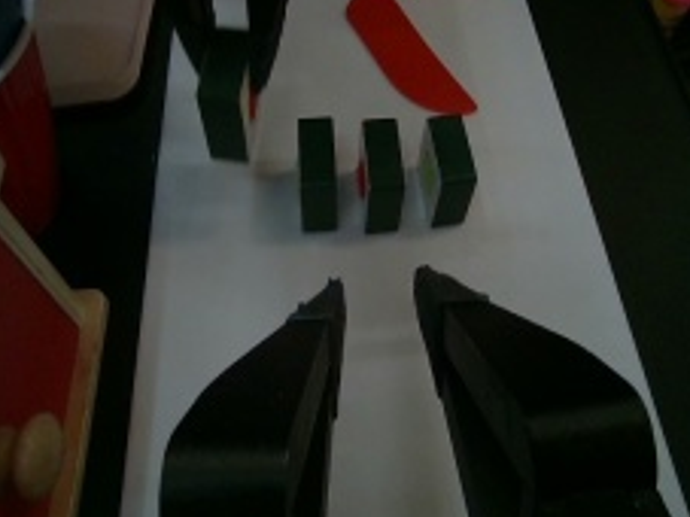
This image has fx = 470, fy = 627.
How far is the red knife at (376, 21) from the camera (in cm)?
32.2
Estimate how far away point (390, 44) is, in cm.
31.2
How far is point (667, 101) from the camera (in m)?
0.311
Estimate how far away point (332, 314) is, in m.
0.118
